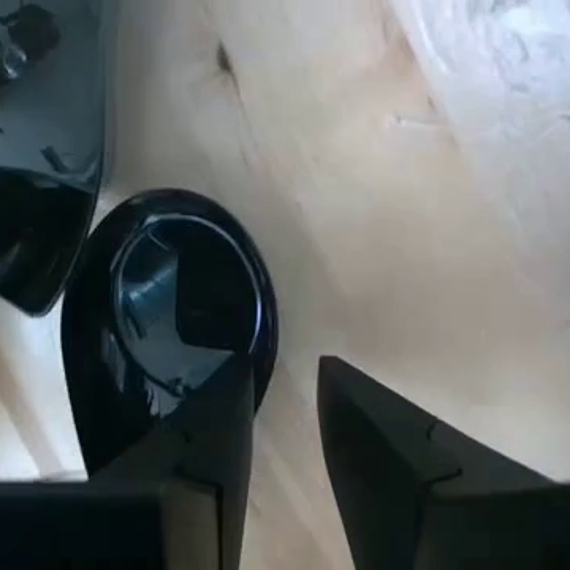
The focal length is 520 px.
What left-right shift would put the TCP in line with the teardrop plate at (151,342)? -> To be in line with the teardrop plate at (151,342), the fingertips should slide 3.0 cm to the left.
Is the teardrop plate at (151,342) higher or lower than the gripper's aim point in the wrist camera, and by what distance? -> The vertical component of the teardrop plate at (151,342)'s offset from the gripper axis, in the wrist image, is 0.4 cm up.
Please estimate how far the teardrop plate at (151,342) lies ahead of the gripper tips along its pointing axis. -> The axial distance from the jaws to the teardrop plate at (151,342) is 0.8 cm.
